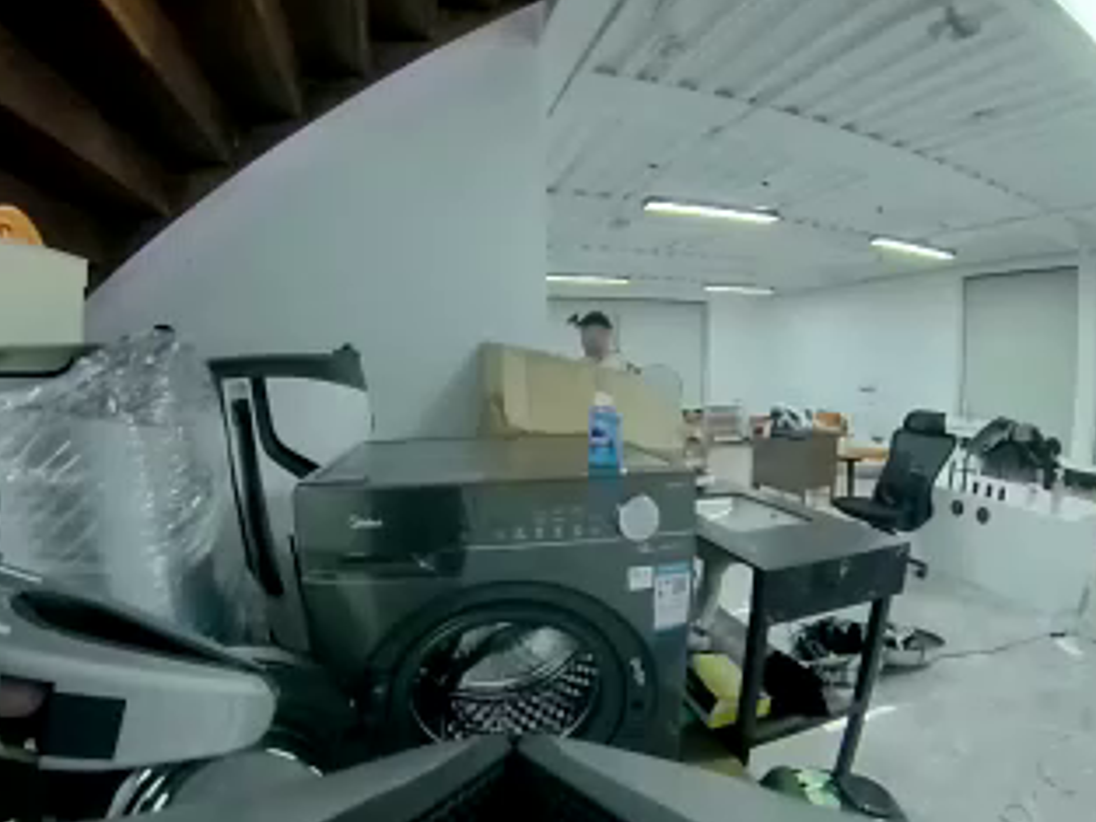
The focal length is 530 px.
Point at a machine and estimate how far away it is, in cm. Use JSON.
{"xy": [481, 599], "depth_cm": 72.2}
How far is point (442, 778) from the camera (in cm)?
8.5
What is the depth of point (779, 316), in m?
5.265
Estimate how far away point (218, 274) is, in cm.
154.6
